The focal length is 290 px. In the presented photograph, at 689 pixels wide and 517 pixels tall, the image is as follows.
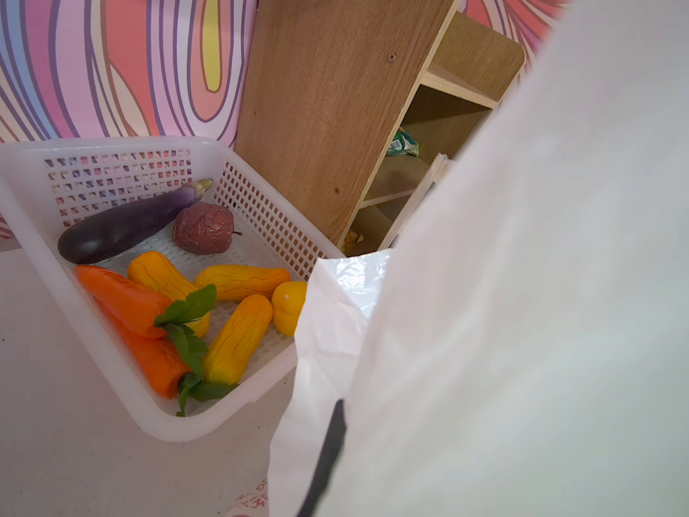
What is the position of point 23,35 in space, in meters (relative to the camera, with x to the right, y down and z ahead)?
(-0.308, -0.200, 0.279)

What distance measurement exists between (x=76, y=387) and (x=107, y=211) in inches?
7.54

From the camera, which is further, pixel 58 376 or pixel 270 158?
pixel 270 158

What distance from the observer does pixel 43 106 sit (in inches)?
12.49

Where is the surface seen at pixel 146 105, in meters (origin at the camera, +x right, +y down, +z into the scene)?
(-0.261, -0.189, 0.383)

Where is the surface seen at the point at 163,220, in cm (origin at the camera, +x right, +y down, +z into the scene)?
(-25.1, -5.0, 40.4)

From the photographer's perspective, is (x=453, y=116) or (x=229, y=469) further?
(x=453, y=116)

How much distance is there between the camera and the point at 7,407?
0.250 meters

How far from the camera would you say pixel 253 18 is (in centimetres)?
41.0

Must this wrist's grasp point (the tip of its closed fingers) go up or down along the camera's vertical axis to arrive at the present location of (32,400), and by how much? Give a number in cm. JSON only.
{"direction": "down", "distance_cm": 6.6}

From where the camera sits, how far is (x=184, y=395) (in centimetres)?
26.2

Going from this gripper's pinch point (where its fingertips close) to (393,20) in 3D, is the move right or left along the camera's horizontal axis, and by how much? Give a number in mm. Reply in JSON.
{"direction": "right", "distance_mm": 48}

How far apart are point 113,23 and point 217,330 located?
0.339 metres

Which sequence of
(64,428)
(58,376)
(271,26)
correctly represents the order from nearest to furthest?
1. (64,428)
2. (58,376)
3. (271,26)

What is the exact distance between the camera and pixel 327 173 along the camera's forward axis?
38.6 centimetres

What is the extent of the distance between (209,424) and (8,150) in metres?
0.336

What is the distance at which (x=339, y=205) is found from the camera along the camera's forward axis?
386 mm

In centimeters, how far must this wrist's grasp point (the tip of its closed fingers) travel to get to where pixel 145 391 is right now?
18.3

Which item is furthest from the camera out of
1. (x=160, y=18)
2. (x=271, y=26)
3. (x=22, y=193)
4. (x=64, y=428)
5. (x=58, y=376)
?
(x=271, y=26)

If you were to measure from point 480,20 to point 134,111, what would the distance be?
0.656 metres

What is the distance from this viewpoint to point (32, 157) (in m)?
0.312

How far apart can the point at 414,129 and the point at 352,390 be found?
23.35 inches

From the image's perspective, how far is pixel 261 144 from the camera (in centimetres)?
45.8

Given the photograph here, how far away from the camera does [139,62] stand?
0.353m

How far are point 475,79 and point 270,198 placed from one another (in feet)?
1.379

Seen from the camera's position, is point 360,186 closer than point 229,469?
No

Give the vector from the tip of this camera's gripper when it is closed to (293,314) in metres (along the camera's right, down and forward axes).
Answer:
(-0.064, 0.015, 0.266)
